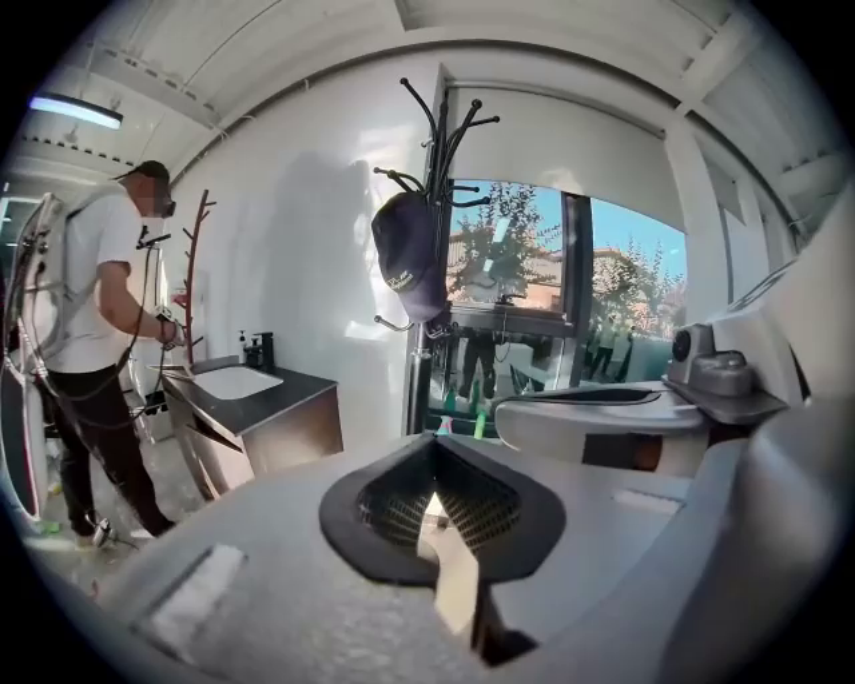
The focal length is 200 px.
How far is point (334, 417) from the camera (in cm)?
78.2
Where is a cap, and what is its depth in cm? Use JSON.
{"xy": [402, 226], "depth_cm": 36.2}
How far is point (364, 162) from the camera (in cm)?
69.3
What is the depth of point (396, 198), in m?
0.36
